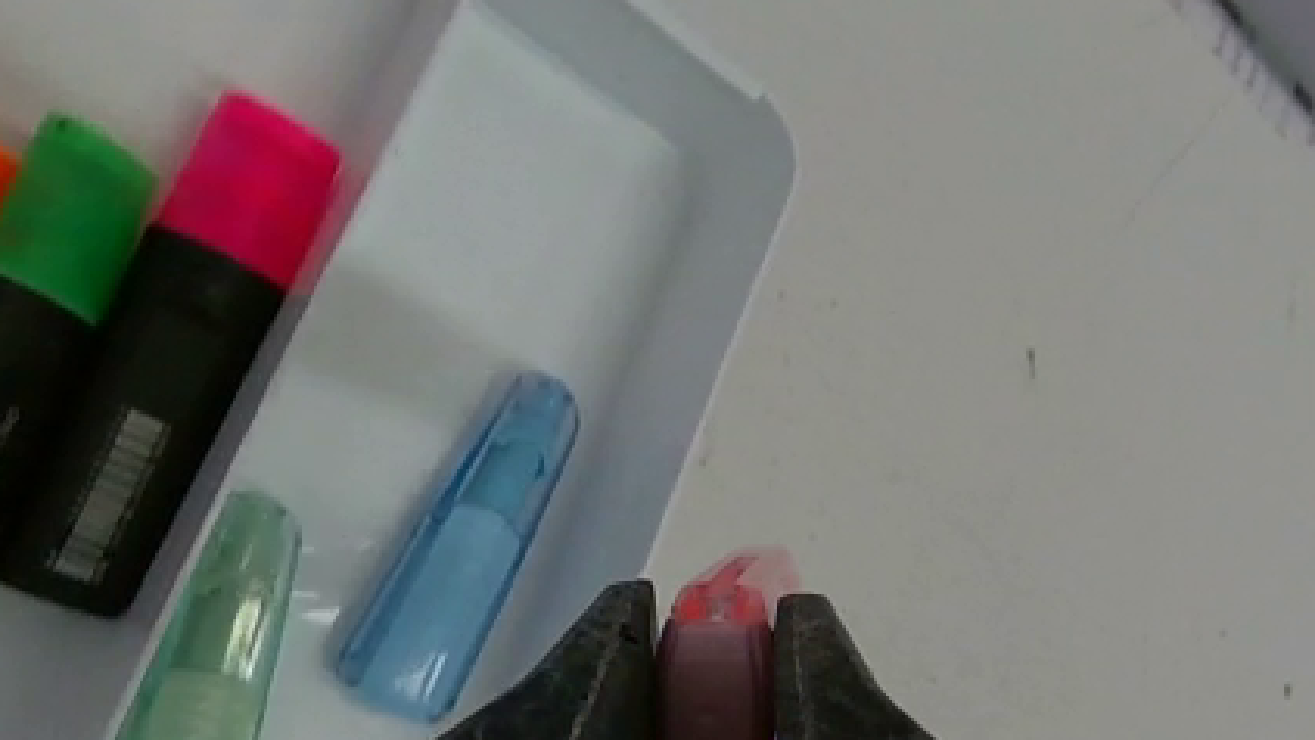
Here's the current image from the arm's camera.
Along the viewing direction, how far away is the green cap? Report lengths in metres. 0.219
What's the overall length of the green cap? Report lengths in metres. 0.031
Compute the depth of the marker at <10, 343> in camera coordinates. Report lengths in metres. 0.213
